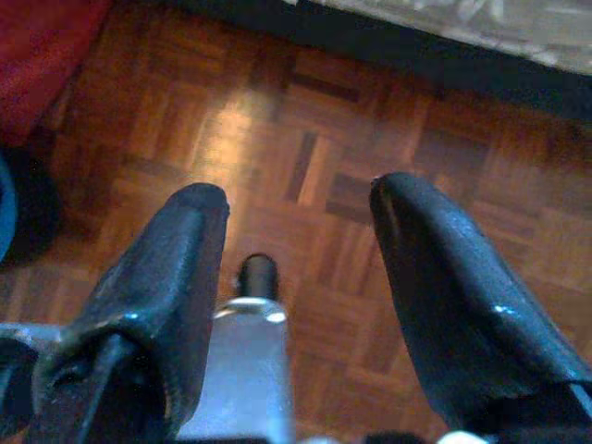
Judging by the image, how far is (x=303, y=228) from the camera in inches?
26.78

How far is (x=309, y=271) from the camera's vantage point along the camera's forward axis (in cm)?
68.8

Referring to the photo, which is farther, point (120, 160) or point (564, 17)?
point (120, 160)

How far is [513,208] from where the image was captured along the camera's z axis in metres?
0.675

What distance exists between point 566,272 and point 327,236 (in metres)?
0.448

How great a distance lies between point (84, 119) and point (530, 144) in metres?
0.802

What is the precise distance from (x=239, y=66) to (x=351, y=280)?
43.3 cm

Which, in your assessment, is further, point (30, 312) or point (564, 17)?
point (30, 312)

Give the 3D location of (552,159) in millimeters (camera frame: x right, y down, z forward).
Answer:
(460, -110, 656)

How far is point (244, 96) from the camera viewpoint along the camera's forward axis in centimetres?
65.5

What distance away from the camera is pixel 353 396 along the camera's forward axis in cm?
70.6

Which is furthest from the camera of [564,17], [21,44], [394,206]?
[21,44]

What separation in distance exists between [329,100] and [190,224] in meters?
0.627

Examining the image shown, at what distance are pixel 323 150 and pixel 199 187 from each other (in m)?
0.594

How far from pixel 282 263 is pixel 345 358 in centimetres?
21.4

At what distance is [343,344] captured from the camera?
689 mm

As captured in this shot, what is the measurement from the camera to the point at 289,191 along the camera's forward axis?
0.673 meters

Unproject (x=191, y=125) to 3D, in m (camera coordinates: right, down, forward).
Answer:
(-0.186, -0.172, 0.667)

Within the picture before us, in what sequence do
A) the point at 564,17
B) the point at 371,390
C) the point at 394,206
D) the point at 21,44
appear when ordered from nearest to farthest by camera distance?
the point at 394,206 < the point at 564,17 < the point at 21,44 < the point at 371,390

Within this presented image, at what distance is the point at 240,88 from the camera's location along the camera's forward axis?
0.654 m

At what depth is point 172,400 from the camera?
63 millimetres

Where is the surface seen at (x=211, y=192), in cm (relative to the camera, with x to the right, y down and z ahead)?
(-2.0, -0.7, 8.7)

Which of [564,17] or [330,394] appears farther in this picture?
[330,394]
